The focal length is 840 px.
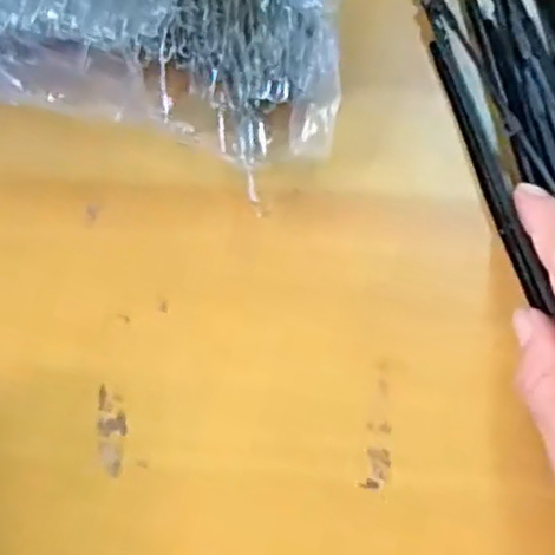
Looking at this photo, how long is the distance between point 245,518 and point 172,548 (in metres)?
0.03

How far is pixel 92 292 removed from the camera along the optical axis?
313mm

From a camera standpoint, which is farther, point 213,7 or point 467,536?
point 213,7

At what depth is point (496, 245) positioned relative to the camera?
1.058ft

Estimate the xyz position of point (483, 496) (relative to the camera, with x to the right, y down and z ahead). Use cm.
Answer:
(6.6, 6.9, 28.4)

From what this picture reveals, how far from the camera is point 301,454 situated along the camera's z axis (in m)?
0.29

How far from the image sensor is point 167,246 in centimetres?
32.1

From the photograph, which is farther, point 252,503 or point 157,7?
point 157,7

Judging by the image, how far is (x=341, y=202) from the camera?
1.086 feet

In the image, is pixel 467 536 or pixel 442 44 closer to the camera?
pixel 467 536

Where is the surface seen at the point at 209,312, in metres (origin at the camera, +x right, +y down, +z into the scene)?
(-0.025, 0.012, 0.313)

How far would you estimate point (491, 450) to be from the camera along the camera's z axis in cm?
29.1

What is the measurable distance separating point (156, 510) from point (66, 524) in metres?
0.03

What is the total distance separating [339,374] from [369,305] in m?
0.03

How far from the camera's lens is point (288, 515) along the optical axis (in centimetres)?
28.5

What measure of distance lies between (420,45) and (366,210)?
8.2 cm

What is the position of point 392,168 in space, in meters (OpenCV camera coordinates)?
(0.046, -0.045, 0.337)

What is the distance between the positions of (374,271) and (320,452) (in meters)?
0.07

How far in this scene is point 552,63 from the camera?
0.34m

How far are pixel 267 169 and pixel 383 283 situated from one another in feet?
0.21

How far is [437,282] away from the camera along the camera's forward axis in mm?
320
